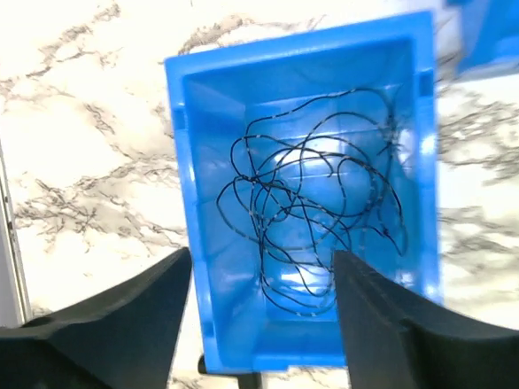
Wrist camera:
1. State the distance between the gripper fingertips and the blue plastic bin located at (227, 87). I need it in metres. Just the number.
0.142
